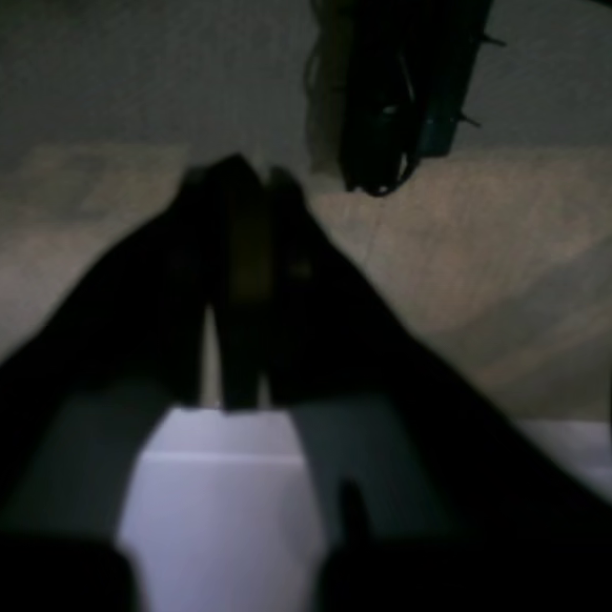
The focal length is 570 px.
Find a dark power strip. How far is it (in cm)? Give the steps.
Position in the image: (414, 64)
Endpoints: (355, 19), (489, 38)
Span in pixels = sqrt((489 - 355)^2 + (38 - 19)^2) = 135 px
True span ≈ 12.8 cm
Depth = focal length * true span / span in pixels = 570 * 12.8 / 135 = 54.0 cm
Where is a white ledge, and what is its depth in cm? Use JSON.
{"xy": [216, 529], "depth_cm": 106.3}
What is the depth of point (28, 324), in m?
0.948
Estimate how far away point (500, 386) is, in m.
1.020
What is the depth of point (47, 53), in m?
0.621
